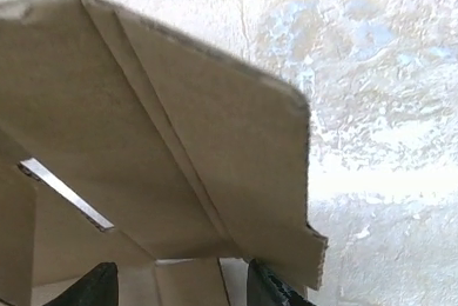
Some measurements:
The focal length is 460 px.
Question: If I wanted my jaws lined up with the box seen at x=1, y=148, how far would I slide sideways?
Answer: left: 0.040 m

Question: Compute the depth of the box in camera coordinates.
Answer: approximately 0.104 m

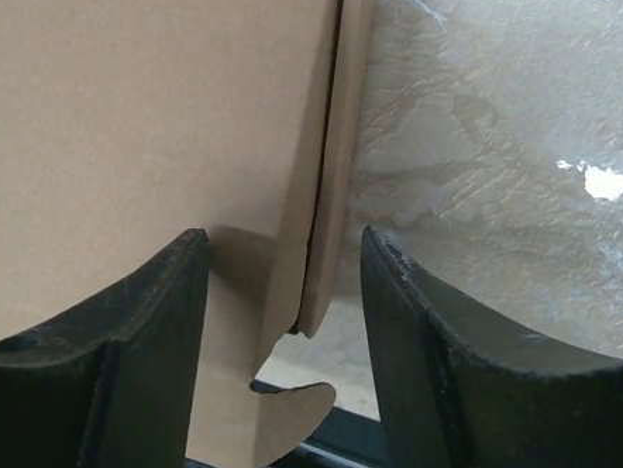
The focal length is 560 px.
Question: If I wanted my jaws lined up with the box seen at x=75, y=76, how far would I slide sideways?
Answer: left: 0.063 m

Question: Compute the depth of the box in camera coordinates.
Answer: approximately 0.168 m

